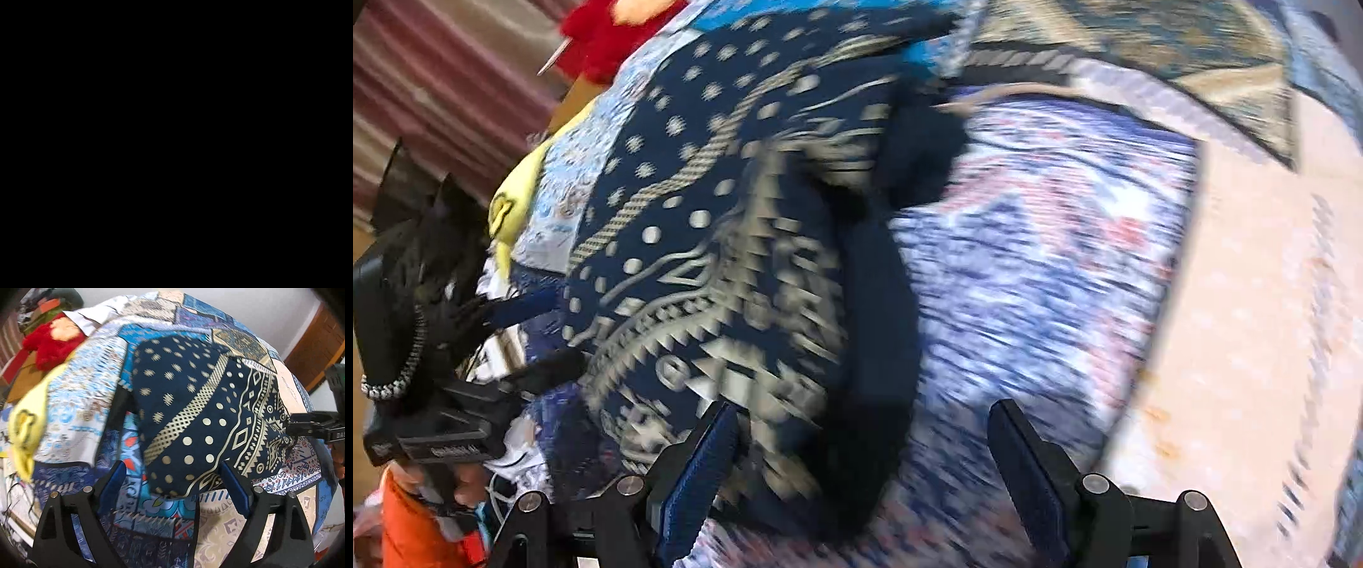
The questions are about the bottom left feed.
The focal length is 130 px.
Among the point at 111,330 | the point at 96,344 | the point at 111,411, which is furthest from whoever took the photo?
the point at 111,330

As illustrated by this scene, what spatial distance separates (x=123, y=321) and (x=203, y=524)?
524mm

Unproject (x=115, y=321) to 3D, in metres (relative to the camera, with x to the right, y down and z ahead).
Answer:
(-0.187, -0.345, 0.295)

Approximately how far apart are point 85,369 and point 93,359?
0.98 inches

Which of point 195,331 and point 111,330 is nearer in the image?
point 111,330

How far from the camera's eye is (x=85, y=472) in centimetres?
13.4

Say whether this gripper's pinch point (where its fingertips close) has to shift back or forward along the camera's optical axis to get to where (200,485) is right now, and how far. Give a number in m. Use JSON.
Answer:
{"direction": "back", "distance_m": 0.022}

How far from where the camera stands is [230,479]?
0.08m

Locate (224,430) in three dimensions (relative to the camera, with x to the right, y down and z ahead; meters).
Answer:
(0.049, 0.003, 0.119)

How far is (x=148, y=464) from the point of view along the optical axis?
118 mm

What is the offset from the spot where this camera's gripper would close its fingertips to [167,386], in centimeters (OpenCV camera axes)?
(-0.6, -7.7, 0.4)

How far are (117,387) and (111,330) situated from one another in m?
0.22

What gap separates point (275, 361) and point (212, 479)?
50.4cm

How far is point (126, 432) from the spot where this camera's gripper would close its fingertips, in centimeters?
7.8

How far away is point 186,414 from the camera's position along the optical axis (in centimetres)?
12.5

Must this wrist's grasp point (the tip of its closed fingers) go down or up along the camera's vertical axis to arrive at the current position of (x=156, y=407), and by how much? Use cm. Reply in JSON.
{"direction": "up", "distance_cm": 5.3}

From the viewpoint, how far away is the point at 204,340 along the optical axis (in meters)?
0.30

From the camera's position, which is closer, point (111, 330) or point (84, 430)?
point (84, 430)

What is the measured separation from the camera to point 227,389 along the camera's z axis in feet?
0.50

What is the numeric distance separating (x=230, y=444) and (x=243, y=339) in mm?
407

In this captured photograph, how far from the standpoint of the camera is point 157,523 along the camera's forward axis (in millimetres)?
133

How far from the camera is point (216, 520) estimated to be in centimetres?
12.9

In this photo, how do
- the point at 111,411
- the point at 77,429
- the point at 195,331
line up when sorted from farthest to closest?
the point at 195,331 → the point at 111,411 → the point at 77,429

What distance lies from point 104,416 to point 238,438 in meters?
0.16

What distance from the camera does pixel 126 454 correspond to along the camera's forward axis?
0.16 meters

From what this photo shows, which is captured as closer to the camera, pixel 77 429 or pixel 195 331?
pixel 77 429

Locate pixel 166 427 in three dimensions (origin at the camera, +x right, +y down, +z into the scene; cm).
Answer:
(-0.5, 0.0, 11.9)
